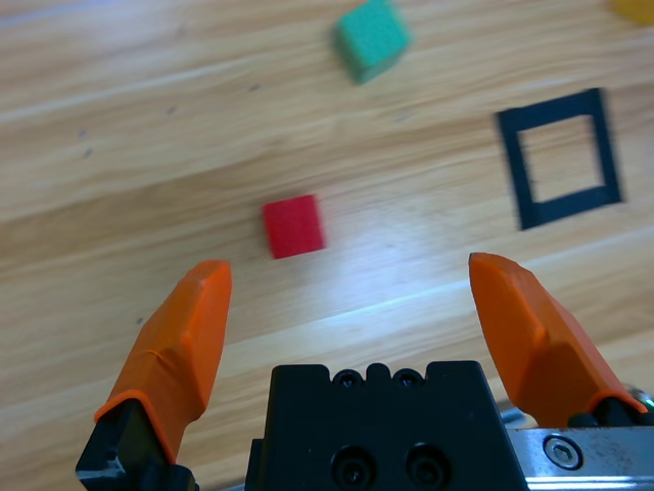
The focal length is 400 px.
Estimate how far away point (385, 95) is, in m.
0.326
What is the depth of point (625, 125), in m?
0.346
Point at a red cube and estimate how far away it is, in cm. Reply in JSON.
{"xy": [293, 226], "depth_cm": 28.4}
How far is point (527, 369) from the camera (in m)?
0.100
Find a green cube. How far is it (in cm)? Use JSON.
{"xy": [373, 38], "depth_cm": 28.3}
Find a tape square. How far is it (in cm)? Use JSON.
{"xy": [561, 158], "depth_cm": 34.3}
